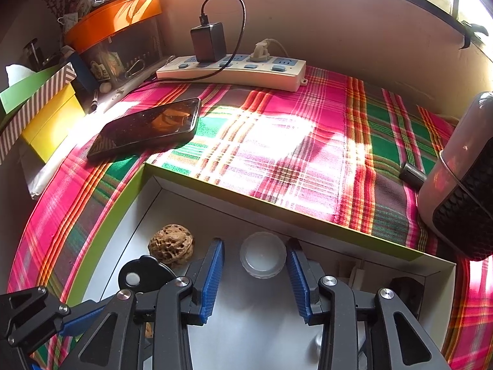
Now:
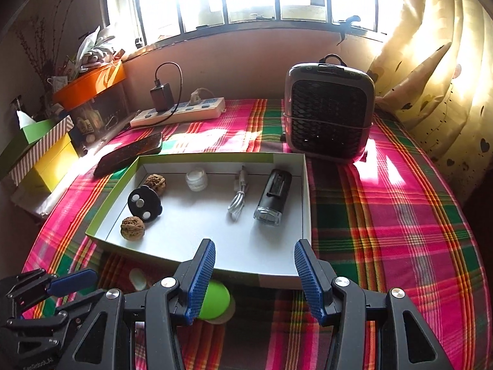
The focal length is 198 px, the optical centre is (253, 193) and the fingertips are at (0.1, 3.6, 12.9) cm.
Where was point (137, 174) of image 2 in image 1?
[143, 195]
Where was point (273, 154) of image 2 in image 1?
[415, 251]
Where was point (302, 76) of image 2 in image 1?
out of view
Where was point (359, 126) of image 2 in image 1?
out of view
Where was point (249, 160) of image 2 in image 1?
[370, 246]
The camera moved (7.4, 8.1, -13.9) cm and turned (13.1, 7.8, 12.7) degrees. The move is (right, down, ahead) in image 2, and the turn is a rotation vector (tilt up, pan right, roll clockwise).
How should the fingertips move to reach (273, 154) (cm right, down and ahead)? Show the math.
Same point in image 1: (415, 251)
Lens distortion: too large to triangulate
Estimated depth ≈ 22.9 cm
Right of the camera ≈ 2.4 cm
Down from the camera ≈ -4.7 cm
From the fingertips = (right, down, depth) - fingertips = (2.4, -4.7, 22.9) - (0.1, 3.6, 12.9) = (2.3, -8.3, 10.0) cm
Between the fingers? no
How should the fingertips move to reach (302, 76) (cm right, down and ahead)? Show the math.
Same point in image 1: out of view, so can't triangulate
Estimated depth ≈ 19.7 cm
Right of the camera ≈ 5.7 cm
Down from the camera ≈ -13.7 cm
From the fingertips = (right, down, depth) - fingertips = (5.7, -13.7, 19.7) - (0.1, 3.6, 12.9) = (5.6, -17.3, 6.8) cm
Between the fingers? no
